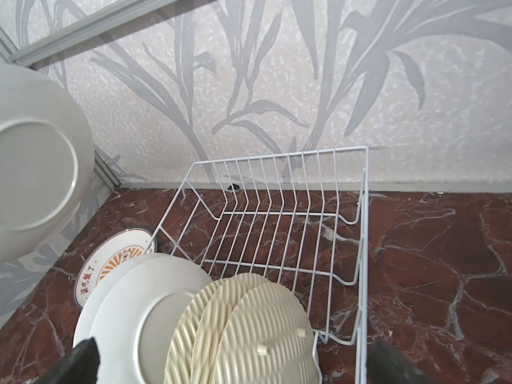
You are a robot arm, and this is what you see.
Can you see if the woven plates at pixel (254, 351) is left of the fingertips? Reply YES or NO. NO
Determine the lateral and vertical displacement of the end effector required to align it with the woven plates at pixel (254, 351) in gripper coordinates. 21 mm right and 147 mm down
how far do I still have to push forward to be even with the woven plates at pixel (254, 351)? 106 mm
